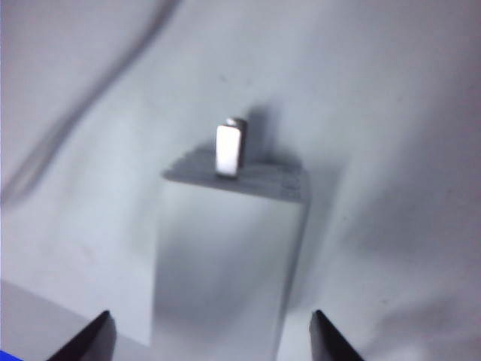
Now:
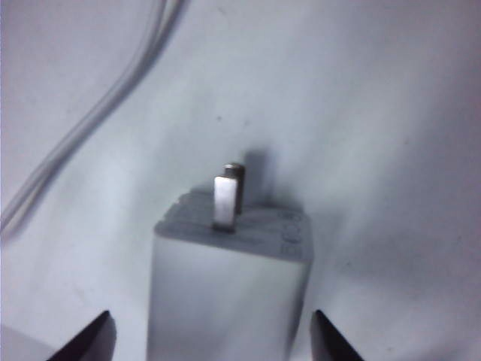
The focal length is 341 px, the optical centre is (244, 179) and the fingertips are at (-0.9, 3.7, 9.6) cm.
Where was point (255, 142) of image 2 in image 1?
[256, 100]
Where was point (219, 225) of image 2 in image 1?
[222, 174]
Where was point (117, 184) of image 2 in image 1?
[125, 144]
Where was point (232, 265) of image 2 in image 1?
[235, 206]
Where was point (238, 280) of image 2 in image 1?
[241, 220]
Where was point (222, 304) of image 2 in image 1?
[226, 243]
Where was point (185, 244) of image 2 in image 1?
[191, 186]
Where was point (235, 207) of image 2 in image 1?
[238, 157]
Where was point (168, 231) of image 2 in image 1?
[174, 176]
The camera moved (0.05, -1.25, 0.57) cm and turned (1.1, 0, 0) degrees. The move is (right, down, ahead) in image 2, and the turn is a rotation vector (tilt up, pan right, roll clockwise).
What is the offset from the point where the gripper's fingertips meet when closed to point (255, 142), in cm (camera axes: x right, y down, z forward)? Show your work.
Match in image 1: (256, 100)
Lens distortion: small
With the camera's turn undone = (256, 100) rotated by (-1.1, 0, 0) degrees = (256, 107)
Shift in y = 107 - 142 = -35 px
Pixels from centre = 107 - 179 = -72 px
Depth = (focal length × move down - pixels from centre × move ahead) / shift = (341 × (-1.25) - (-72) × 0.57) / (-35) = (-426.25 - (-41.04)) / (-35) = -385.21 / (-35) = 11.0 cm
Right of the camera = (x - centre x) × depth / focal length = (255 - 244) × 11.0 / 341 = 0.4 cm
Down from the camera = (y - centre y) × depth / focal length = (142 - 179) × 11.0 / 341 = -1.2 cm
From the fingertips = (right, down, depth) - fingertips = (0.4, -1.2, 11.0) - (-0.9, 3.7, 9.6) = (1.3, -4.9, 1.4) cm
Would closing now pinch that exact spot? no
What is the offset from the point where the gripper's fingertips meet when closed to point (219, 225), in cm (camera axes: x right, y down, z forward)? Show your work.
Match in image 1: (222, 174)
Lens distortion: small
With the camera's turn undone = (222, 174) rotated by (-1.1, 0, 0) degrees = (222, 181)
Shift in y = 181 - 225 = -44 px
Pixels from centre = 181 - 179 = 2 px
Depth = (focal length × move down - pixels from centre × move ahead) / shift = (341 × (-1.25) - 2 × 0.57) / (-44) = (-426.25 - 1.14) / (-44) = -427.39 / (-44) = 9.7 cm
Right of the camera = (x - centre x) × depth / focal length = (219 - 244) × 9.7 / 341 = -0.7 cm
Down from the camera = (y - centre y) × depth / focal length = (225 - 179) × 9.7 / 341 = 1.3 cm
From the fingertips = (right, down, depth) - fingertips = (-0.7, 1.3, 9.7) - (-0.9, 3.7, 9.6) = (0.2, -2.4, 0.1) cm
Would closing now pinch that exact spot? no
